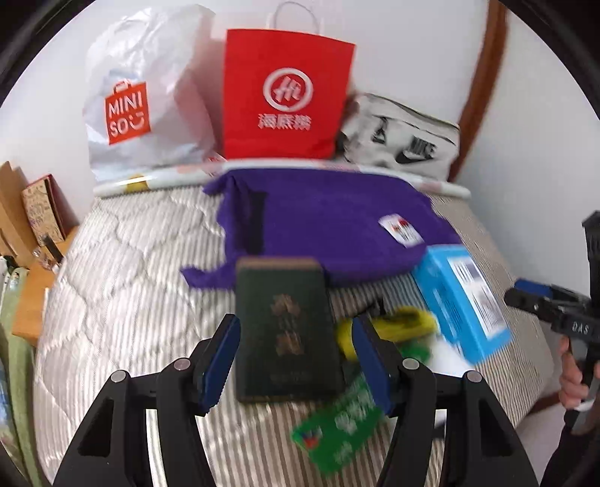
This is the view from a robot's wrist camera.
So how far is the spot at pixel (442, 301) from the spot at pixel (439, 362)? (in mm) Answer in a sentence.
A straight line from the spot at pixel (442, 301) to the spot at pixel (439, 362) would be 115 millimetres long.
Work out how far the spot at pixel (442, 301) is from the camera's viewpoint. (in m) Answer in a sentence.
The spot at pixel (442, 301) has a depth from the camera of 0.238 metres.
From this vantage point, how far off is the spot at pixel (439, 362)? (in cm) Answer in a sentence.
The distance from the camera to the spot at pixel (439, 362) is 14.7 centimetres.
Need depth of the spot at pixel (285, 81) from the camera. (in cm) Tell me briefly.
The spot at pixel (285, 81) sits 30.9 centimetres from the camera.
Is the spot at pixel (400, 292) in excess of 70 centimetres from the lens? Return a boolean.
False
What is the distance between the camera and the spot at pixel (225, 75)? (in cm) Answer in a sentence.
The distance from the camera to the spot at pixel (225, 75) is 27.8 centimetres.
